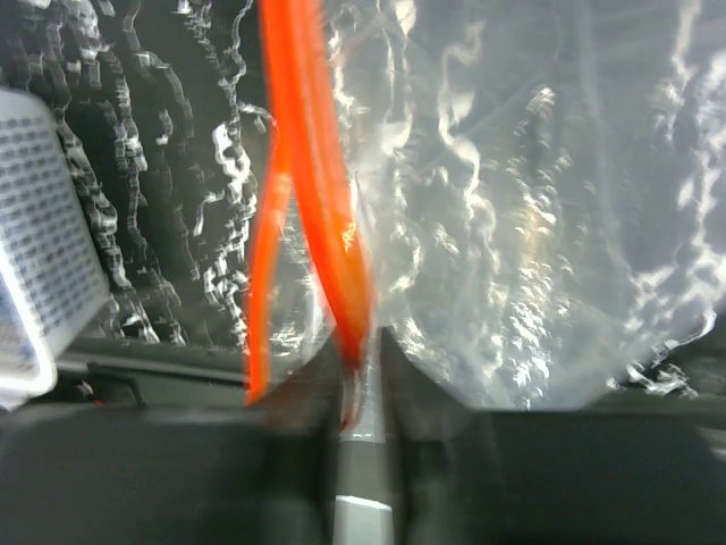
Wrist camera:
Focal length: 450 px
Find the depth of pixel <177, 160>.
Along the camera's viewing axis, pixel <177, 160> is 35.5cm out.
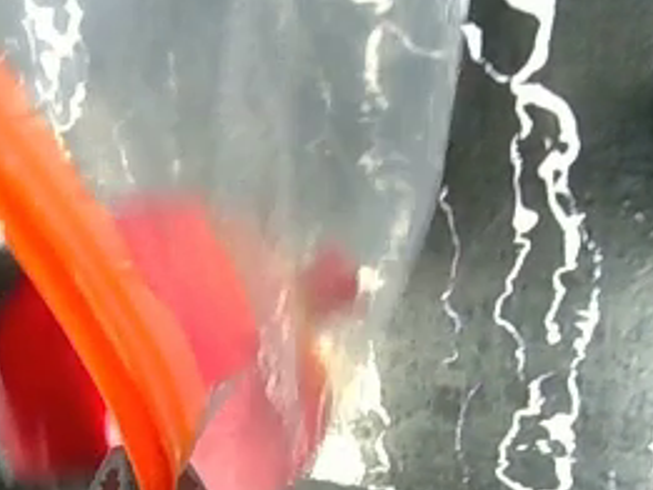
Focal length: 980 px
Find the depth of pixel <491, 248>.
Along the camera's viewing axis, pixel <491, 248> is 33.2cm out.
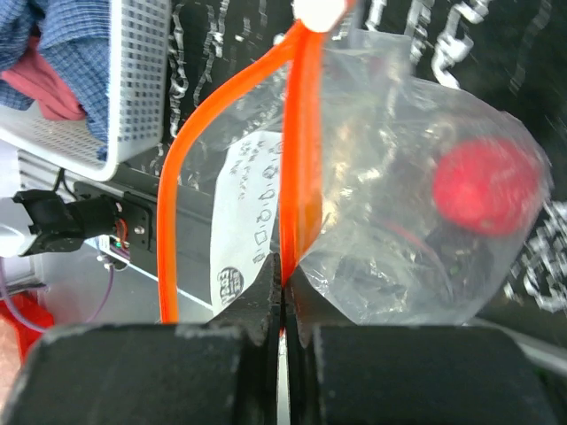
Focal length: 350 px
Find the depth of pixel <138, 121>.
Along the camera's viewing axis, pixel <138, 121> is 42.6cm out.
